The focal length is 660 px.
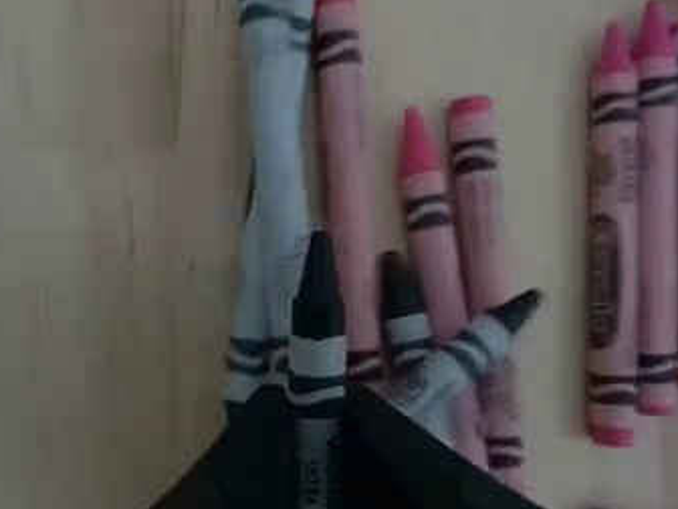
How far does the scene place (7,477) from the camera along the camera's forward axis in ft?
0.350

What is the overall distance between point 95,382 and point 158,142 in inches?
1.80

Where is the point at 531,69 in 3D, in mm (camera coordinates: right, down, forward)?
(41, -39, 150)

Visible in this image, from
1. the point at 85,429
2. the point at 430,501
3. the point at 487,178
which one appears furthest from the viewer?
the point at 487,178

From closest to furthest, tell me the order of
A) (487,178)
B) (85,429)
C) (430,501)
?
(430,501) < (85,429) < (487,178)

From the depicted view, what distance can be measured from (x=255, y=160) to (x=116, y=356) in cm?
4.3

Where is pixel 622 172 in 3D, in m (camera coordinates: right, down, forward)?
(0.060, -0.017, 0.151)

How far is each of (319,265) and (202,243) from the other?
0.032 metres

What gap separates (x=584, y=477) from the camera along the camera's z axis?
5.93 inches

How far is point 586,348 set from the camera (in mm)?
152

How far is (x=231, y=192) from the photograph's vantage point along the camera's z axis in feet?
0.409

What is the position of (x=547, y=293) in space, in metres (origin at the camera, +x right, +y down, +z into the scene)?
(0.045, 0.009, 0.149)

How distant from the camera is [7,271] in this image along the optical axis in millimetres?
109

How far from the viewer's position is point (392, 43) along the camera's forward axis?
13.9 cm

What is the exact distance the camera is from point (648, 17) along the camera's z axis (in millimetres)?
157

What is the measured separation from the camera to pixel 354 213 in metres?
0.130

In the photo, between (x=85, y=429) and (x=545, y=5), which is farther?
(x=545, y=5)

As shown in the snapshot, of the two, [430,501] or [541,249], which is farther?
[541,249]

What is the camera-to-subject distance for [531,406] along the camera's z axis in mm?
146

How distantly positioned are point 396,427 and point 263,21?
0.232 ft

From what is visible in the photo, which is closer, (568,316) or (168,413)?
(168,413)

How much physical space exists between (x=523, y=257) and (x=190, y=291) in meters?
0.072

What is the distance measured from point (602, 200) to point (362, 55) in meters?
0.061
